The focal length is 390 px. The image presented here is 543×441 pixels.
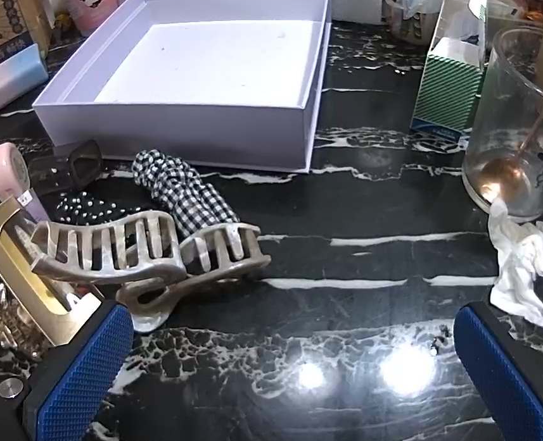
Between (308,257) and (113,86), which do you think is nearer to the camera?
(308,257)

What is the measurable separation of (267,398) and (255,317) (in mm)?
48

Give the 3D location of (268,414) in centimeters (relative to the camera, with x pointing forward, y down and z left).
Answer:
(18.8, 10.3, 0.3)

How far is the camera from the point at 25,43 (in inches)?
15.50

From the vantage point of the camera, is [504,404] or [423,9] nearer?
[504,404]

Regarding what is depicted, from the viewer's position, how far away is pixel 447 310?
0.208 meters

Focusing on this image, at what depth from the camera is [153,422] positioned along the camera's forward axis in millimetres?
189

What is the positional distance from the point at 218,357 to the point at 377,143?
7.53 inches

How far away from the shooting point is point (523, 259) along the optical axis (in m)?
0.196

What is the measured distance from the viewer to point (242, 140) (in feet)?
0.859

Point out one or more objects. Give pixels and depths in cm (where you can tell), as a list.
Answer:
- open lilac box (187,86): 34.2 cm
- glass cup (530,123)

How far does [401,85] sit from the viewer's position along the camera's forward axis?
0.324 m

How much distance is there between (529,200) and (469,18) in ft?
0.521

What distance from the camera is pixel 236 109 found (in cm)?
23.9

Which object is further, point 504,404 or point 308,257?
point 308,257

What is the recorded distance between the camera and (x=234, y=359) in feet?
0.681

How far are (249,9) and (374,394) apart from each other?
396 mm

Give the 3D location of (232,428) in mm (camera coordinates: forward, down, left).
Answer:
(185, 110, 22)
